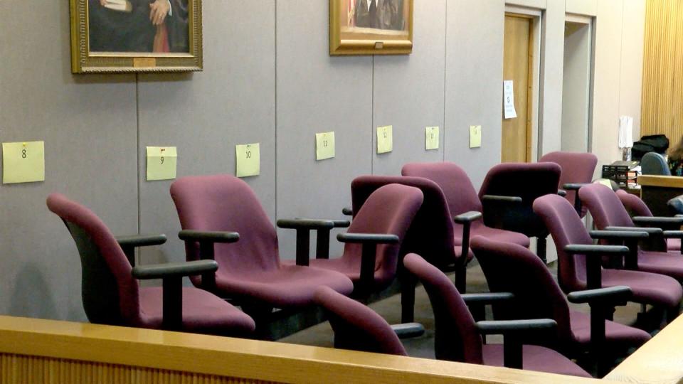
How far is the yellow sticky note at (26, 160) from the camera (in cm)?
365.6
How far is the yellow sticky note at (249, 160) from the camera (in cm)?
485.5
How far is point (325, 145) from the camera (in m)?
5.445
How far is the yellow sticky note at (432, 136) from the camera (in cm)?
666.4
